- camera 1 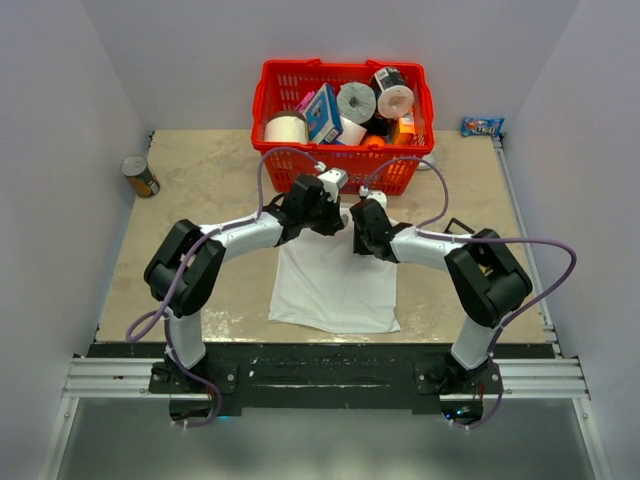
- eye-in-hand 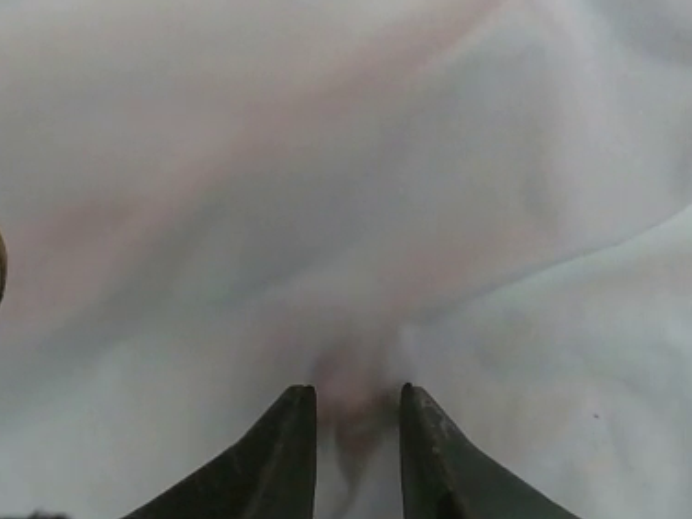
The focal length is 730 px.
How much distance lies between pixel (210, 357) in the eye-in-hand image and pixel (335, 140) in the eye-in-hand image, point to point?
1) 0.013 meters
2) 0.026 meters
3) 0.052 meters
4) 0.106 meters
3

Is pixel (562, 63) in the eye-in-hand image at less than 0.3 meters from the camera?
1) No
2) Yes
2

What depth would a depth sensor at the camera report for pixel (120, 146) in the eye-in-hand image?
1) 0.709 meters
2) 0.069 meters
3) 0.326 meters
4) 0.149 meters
4

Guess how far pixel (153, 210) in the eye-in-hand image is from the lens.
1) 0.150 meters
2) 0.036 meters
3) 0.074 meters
1

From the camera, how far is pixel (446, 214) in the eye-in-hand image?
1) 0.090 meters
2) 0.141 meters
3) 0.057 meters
2

